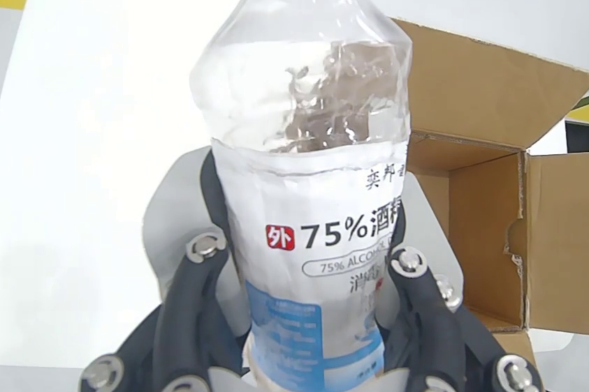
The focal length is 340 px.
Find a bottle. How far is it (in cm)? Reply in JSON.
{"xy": [300, 84], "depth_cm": 7.8}
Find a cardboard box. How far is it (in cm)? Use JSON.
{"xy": [534, 229], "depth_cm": 42.9}
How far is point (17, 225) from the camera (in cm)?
41.6
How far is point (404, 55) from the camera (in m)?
0.089
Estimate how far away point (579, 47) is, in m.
1.699
